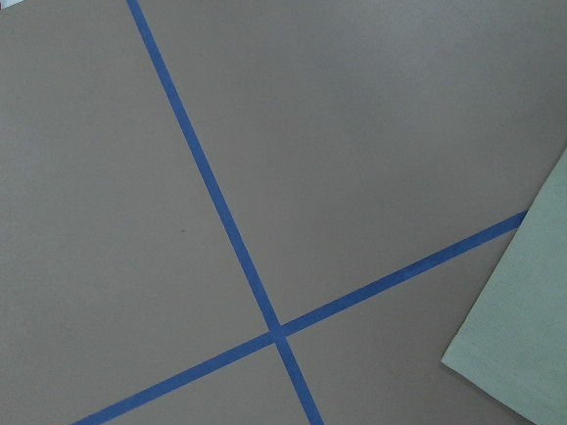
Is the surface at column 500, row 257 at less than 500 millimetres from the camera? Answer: Yes
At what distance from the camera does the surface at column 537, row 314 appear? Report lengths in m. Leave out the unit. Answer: 0.367
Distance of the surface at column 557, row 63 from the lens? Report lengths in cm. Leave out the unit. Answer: 41.5
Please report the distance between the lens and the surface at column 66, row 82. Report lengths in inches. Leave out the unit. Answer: 16.9
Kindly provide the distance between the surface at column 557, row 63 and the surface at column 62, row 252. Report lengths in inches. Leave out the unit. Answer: 18.6
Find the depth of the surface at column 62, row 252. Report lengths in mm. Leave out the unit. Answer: 393
